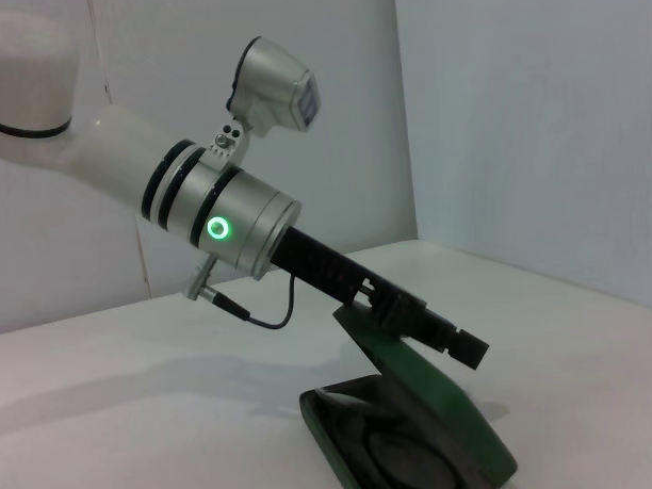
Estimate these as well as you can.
straight-line distance the tilted lid located at (429,397) to pixel (143,311) (cm) = 48.3
distance the case located at (332,444) to pixel (624,149) (cm) = 35.0
the tilted lid located at (429,397) depth estimate (cm) = 34.4
pixel (518,209) depth from viewpoint (cm) = 69.9
